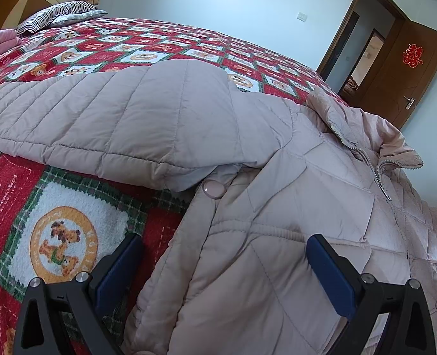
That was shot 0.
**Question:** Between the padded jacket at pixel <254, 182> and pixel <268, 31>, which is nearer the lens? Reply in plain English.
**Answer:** The padded jacket at pixel <254, 182> is closer to the camera.

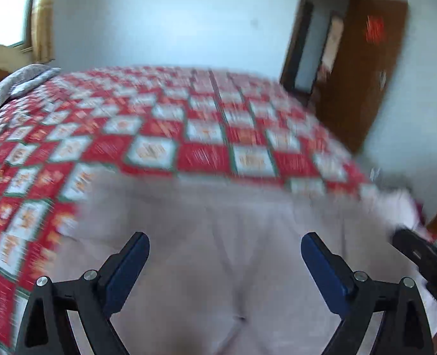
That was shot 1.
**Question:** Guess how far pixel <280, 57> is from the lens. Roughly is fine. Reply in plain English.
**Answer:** 1824 millimeters, roughly.

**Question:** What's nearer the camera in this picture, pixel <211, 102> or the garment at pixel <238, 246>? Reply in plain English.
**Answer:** I'd say the garment at pixel <238, 246>.

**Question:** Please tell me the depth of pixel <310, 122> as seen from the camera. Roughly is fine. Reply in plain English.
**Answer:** Estimated at 633 millimeters.

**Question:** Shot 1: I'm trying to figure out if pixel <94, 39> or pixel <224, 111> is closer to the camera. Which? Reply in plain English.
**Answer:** Pixel <224, 111> is closer to the camera.

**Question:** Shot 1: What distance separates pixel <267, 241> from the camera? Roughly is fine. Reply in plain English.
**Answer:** 230 millimeters, roughly.

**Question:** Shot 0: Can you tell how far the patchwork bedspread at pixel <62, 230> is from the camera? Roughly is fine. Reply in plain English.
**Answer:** I'd estimate 88 millimeters.

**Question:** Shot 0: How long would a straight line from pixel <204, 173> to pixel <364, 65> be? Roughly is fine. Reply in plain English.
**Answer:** Straight line: 4418 millimeters.

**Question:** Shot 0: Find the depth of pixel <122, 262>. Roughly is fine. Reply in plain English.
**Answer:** Roughly 81 millimeters.

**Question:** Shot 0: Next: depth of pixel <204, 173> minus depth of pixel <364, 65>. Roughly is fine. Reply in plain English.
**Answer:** Something like -2476 millimeters.

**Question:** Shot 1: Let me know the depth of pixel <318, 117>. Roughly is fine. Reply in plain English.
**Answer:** Around 2482 millimeters.

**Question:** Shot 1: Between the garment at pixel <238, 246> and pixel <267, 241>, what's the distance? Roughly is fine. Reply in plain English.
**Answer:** Roughly 39 millimeters in a straight line.

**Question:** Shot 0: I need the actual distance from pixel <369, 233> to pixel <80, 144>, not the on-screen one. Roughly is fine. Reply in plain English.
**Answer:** Approximately 251 millimeters.

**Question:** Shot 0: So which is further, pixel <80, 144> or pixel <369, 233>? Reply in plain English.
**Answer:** Looks like pixel <369, 233>.

